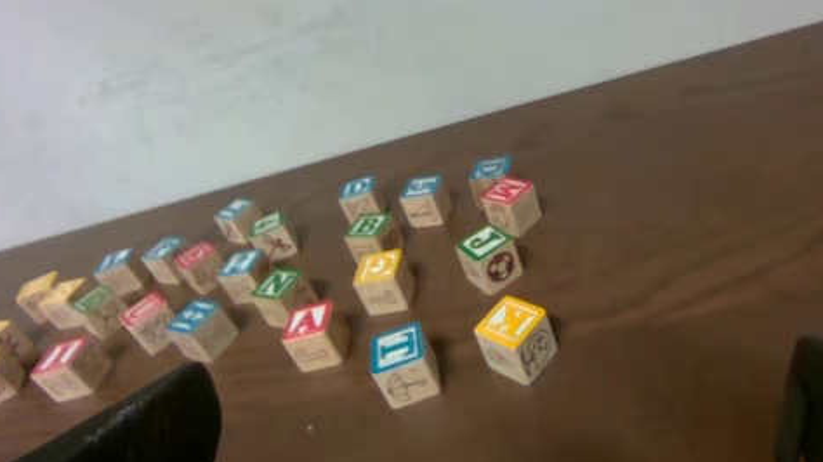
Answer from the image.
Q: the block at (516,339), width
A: 4.1 cm
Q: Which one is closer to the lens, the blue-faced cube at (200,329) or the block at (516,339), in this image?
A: the block
